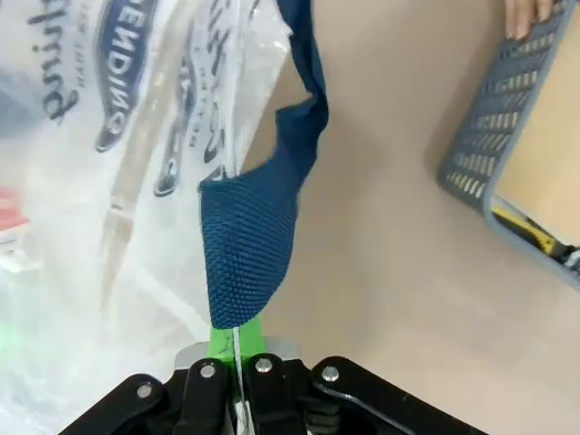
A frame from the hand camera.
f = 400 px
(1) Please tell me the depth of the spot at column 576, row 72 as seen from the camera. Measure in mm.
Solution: Estimated at 311 mm.
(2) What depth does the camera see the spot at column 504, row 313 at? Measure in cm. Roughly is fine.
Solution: 38 cm, roughly.
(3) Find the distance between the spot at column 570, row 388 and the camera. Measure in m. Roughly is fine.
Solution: Roughly 0.38 m.
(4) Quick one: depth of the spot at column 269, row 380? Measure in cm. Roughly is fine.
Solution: Roughly 10 cm.
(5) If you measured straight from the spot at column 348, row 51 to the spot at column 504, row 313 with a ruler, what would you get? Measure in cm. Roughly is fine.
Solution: That's roughly 31 cm.
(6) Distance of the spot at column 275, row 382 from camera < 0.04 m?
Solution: No
